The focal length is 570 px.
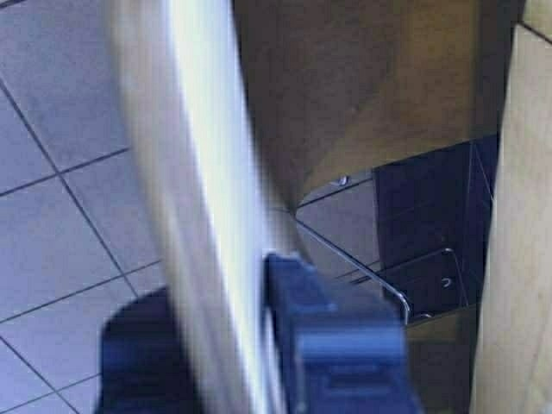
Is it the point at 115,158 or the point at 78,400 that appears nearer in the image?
the point at 115,158

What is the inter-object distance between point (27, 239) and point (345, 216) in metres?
0.583

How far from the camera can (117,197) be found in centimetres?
93.1

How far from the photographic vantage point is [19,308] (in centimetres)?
101.3

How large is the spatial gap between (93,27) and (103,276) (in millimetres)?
450

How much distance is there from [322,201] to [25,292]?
559 mm

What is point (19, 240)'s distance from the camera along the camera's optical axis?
3.029 ft

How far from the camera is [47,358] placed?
3.641 ft

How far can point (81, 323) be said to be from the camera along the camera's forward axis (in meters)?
1.075

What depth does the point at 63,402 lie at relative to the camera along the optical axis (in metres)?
1.209

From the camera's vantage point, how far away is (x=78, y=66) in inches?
30.78

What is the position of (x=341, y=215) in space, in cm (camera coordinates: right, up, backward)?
(12.4, 1.7, -112.9)

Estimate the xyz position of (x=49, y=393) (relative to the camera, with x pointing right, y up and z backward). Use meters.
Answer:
(-0.475, -0.354, -1.180)

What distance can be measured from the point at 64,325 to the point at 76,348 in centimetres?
6.8

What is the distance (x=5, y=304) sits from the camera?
0.998 m

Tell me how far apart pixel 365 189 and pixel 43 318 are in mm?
649

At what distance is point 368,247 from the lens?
1215 millimetres

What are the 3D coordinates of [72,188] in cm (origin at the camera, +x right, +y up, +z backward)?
(-32.3, 5.5, -89.3)

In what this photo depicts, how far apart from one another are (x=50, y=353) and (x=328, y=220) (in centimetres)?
60.1

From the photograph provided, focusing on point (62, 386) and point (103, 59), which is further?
point (62, 386)
